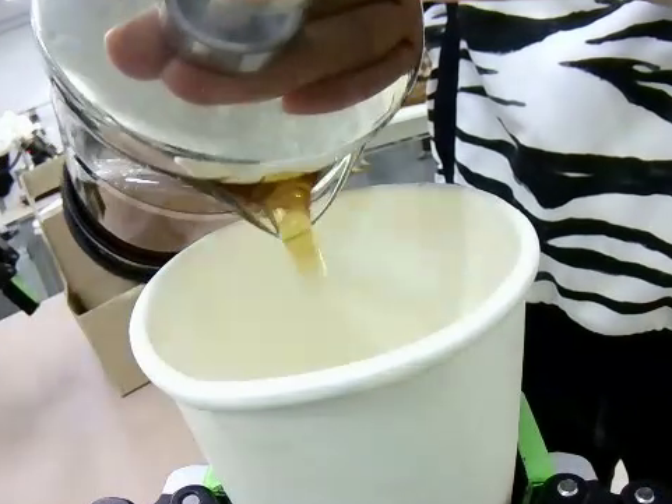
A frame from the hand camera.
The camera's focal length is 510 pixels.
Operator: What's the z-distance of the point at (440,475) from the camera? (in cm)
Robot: 7.6 cm or so.
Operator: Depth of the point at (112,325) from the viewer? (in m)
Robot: Depth: 0.429 m.
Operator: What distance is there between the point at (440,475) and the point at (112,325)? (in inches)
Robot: 16.4 in or so.
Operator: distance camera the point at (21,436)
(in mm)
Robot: It's about 408 mm away.
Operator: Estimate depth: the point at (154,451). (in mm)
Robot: 364 mm, roughly.
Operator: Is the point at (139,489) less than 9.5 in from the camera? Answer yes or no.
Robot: No
